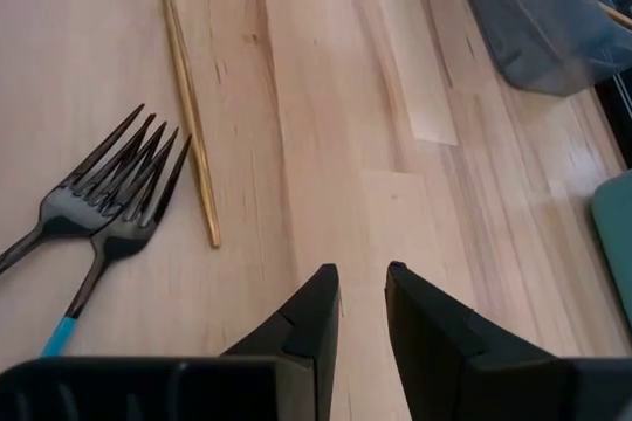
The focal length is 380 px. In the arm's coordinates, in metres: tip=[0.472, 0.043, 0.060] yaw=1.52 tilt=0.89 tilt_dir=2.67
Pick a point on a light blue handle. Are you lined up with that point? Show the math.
Light blue handle: at (66, 328)
Where the gripper would land if lowered straight down: (283, 313)
Gap right in the image ≈ -0.077 m
Gap up in the image ≈ -0.012 m
Image right, in the arm's axes = (cos(yaw), sin(yaw)) = (cos(1.52), sin(1.52)) = (0.051, 0.999)
Image up, in the arm's axes = (-sin(yaw), cos(yaw)) = (-0.999, 0.051)
Move = gap right × image right + gap up × image up = -0.077 × (0.051, 0.999) + (-0.012) × (-0.999, 0.051) = (0.008, -0.078) m
New position = tip + move = (0.472, 0.043) + (0.008, -0.078) = (0.480, -0.035) m
Distance to move = √(0.008² + (-0.078)²) = 0.078 m
Lined up (within 0.02 m)? 0.078 ≥ 0.02, so no
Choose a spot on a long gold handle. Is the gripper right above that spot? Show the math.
Long gold handle: at (183, 71)
Where the gripper would land if lowered straight down: (283, 313)
Gap right in the image ≈ -0.061 m
Gap up in the image ≈ 0.108 m
Image right, in the arm's axes = (cos(yaw), sin(yaw)) = (cos(1.52), sin(1.52)) = (0.051, 0.999)
Image up, in the arm's axes = (-sin(yaw), cos(yaw)) = (-0.999, 0.051)
Move = gap right × image right + gap up × image up = -0.061 × (0.051, 0.999) + 0.108 × (-0.999, 0.051) = (-0.111, -0.055) m
New position = tip + move = (0.472, 0.043) + (-0.111, -0.055) = (0.361, -0.012) m
Distance to move = √((-0.111)² + (-0.055)²) = 0.124 m
Lined up (within 0.02 m)? 0.124 ≥ 0.02, so no
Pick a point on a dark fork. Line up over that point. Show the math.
Dark fork: at (119, 240)
Where the gripper would land if lowered straight down: (283, 313)
Gap right in the image ≈ -0.069 m
Gap up in the image ≈ 0.022 m
Image right, in the arm's axes = (cos(yaw), sin(yaw)) = (cos(1.52), sin(1.52)) = (0.051, 0.999)
Image up, in the arm's axes = (-sin(yaw), cos(yaw)) = (-0.999, 0.051)
Move = gap right × image right + gap up × image up = -0.069 × (0.051, 0.999) + 0.022 × (-0.999, 0.051) = (-0.025, -0.068) m
New position = tip + move = (0.472, 0.043) + (-0.025, -0.068) = (0.447, -0.025) m
Distance to move = √((-0.025)² + (-0.068)²) = 0.072 m
Lined up to begin with (within 0.02 m)? 0.072 ≥ 0.02, so no
